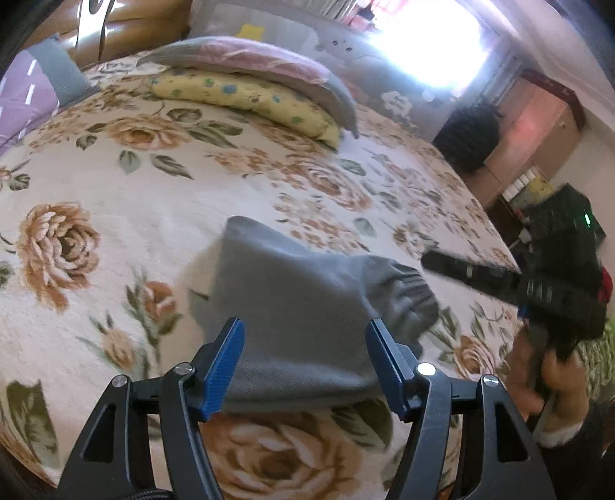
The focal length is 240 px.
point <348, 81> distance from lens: 123.7 centimetres
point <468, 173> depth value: 194.4 centimetres
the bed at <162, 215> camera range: 23.4 centimetres
